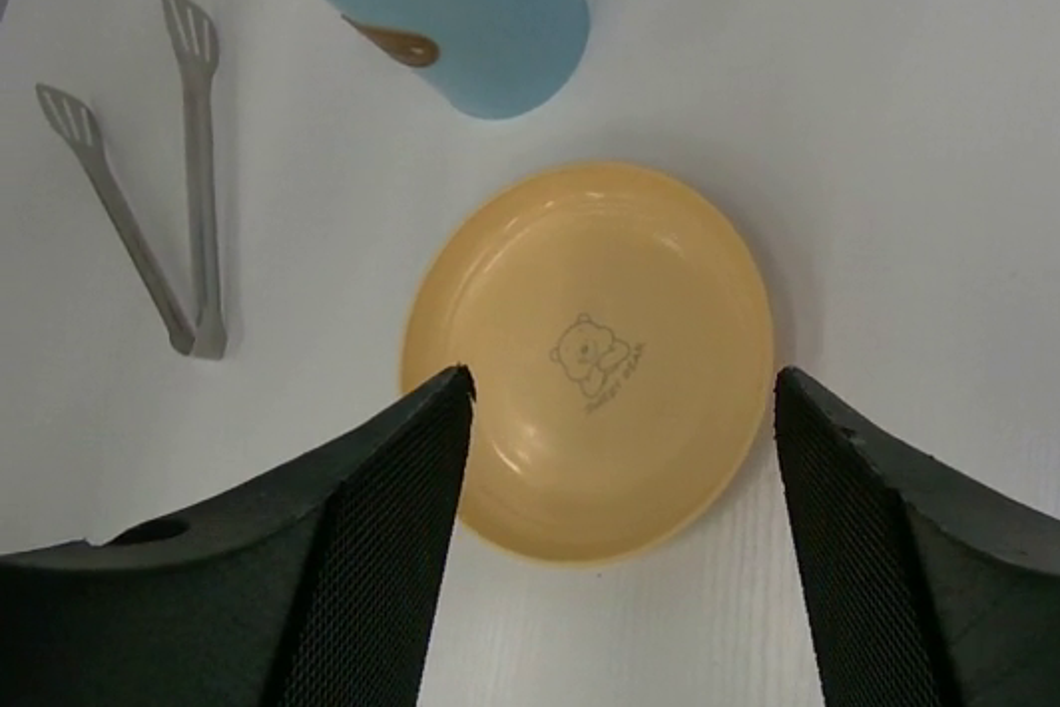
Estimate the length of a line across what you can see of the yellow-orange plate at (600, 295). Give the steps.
Real span ~ 19.4 cm
Edge pixels: (516, 186), (671, 534)
Span in the image = sqrt((671 - 516)**2 + (534 - 186)**2) = 381 px
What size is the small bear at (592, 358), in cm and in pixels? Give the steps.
Real span ~ 3.3 cm
Edge pixels: (562, 335), (611, 373)
Span in the image = sqrt((611 - 562)**2 + (373 - 335)**2) = 62 px
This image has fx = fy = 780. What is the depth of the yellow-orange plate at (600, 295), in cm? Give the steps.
Depth = focal length * real span / span in the image = 780 * 19.4 / 381 = 39.7 cm
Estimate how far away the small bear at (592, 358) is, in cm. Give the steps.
Depth = focal length * real span / span in the image = 780 * 3.3 / 62 = 41.5 cm
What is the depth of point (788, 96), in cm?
40.6
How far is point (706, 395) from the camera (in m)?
0.373
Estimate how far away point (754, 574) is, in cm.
35.0
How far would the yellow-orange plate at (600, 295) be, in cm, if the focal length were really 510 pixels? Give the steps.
Depth = focal length * real span / span in the image = 510 * 19.4 / 381 = 26.0 cm
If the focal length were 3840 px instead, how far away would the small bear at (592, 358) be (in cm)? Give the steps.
Depth = focal length * real span / span in the image = 3840 * 3.3 / 62 = 204.4 cm
